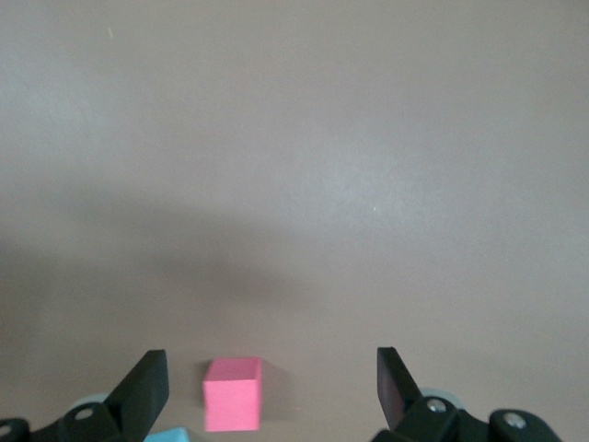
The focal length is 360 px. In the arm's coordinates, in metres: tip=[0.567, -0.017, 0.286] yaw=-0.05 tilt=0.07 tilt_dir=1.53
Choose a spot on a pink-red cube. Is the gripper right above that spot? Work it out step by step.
Pink-red cube: at (232, 384)
Going straight down, the gripper lands at: (286, 259)
Offset right in the picture ~ -0.061 m
Offset up in the picture ~ -0.132 m
Picture right, in the arm's axes = (cos(yaw), sin(yaw)) = (cos(-0.05), sin(-0.05)) = (0.999, -0.050)
Picture up, in the arm's axes = (-sin(yaw), cos(yaw)) = (0.050, 0.999)
Move = offset right * picture right + offset up * picture up = -0.061 * (0.999, -0.050) + (-0.132) * (0.050, 0.999) = (-0.068, -0.129) m
New position = tip + move = (0.567, -0.017) + (-0.068, -0.129) = (0.499, -0.146) m
Length of the move = sqrt((-0.068)**2 + (-0.129)**2) = 0.146 m
Lined up (within 0.02 m)? 0.146 >= 0.02, so no
